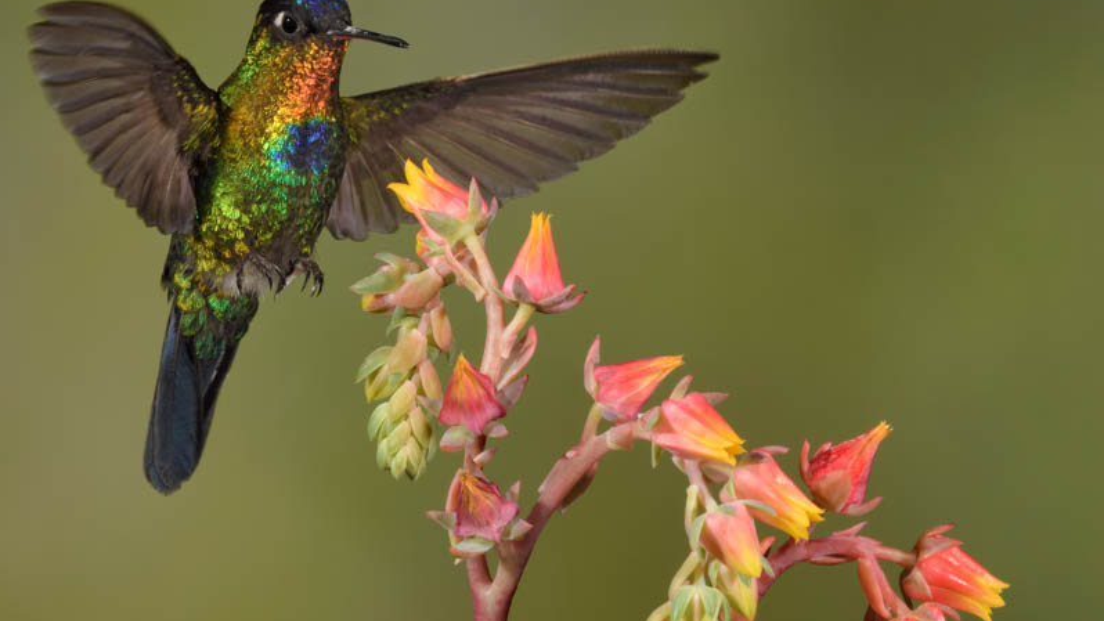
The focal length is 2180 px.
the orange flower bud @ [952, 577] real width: 0.8 cm
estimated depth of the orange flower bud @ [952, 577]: 31.8 cm
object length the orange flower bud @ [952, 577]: 1.5 cm
